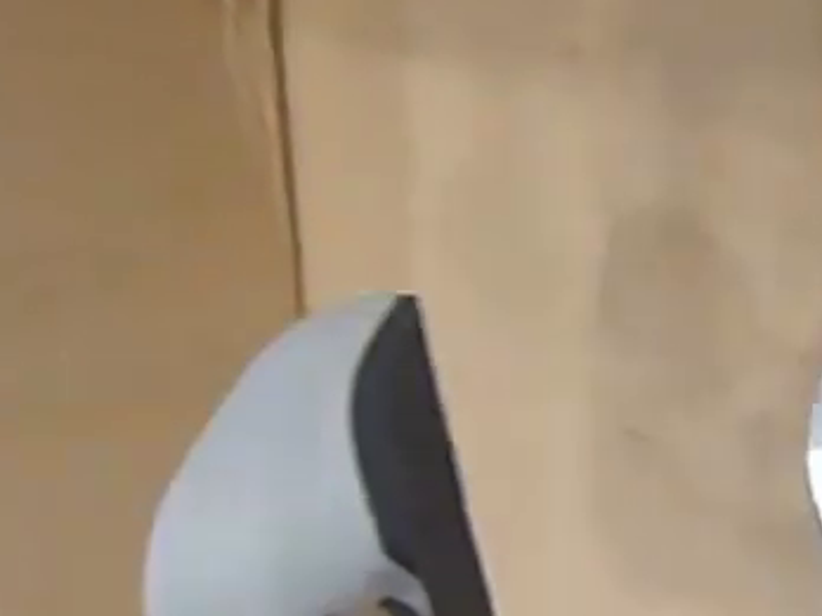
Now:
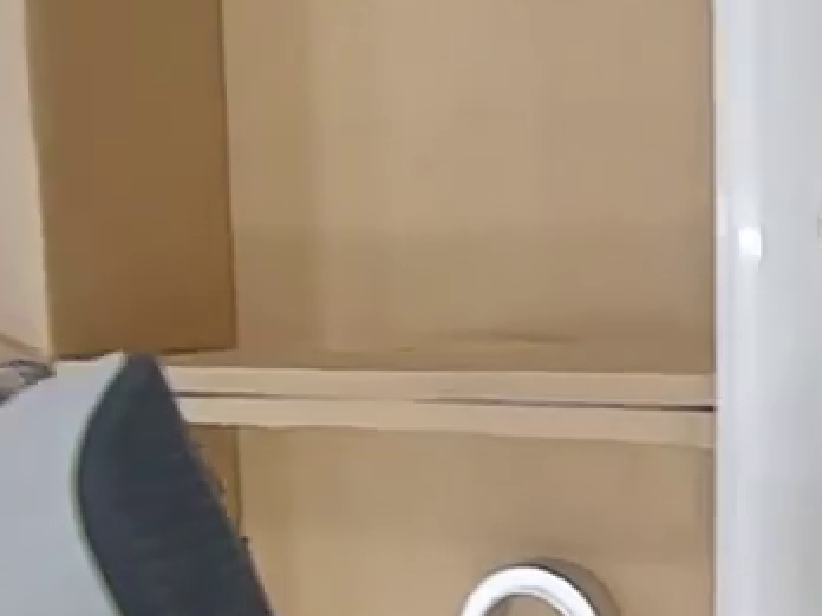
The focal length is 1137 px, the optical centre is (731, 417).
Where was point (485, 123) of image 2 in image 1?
out of view
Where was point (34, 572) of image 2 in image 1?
moved
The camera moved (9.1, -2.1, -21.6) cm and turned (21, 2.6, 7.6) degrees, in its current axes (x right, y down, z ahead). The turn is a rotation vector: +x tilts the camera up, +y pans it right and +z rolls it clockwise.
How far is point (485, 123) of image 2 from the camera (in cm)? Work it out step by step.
Match in image 1: out of view, so can't triangulate
Depth by eye ≈ 33.6 cm
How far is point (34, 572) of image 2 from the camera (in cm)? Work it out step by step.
Match in image 1: it moved, so can't triangulate
Depth by eye ≈ 8.2 cm
